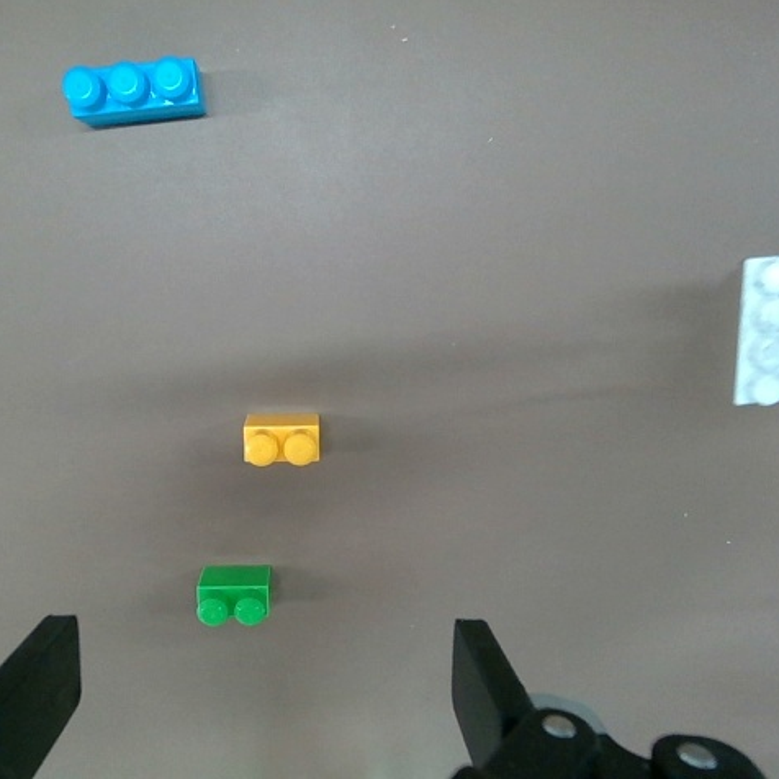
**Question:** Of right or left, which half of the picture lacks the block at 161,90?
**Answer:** Right

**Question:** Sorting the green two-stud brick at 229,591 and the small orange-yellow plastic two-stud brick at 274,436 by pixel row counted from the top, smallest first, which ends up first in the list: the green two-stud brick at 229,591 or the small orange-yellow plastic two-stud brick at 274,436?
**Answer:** The small orange-yellow plastic two-stud brick

